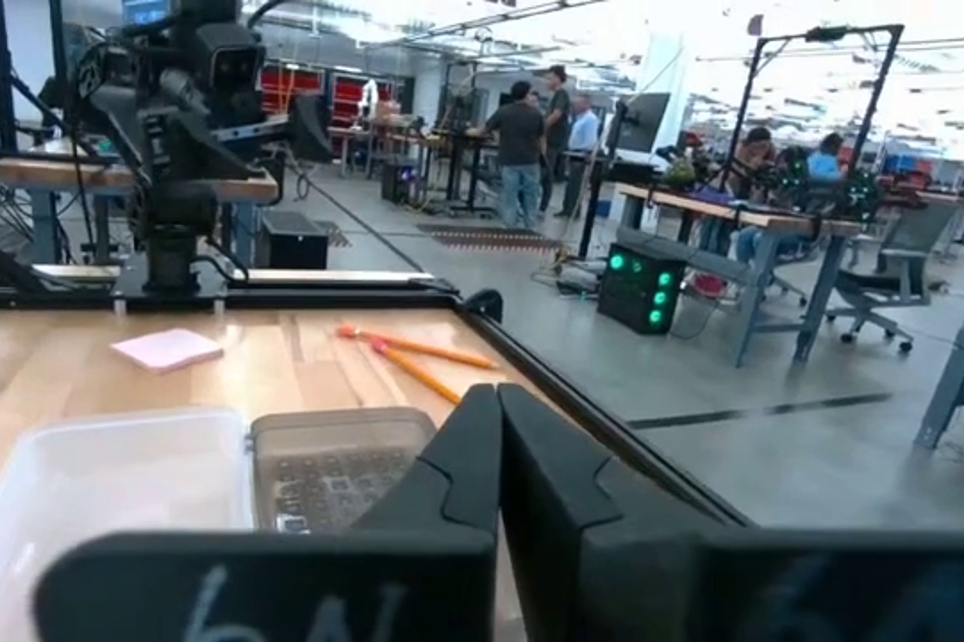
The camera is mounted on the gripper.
the lid at (136, 471) fingertip range ... 14in
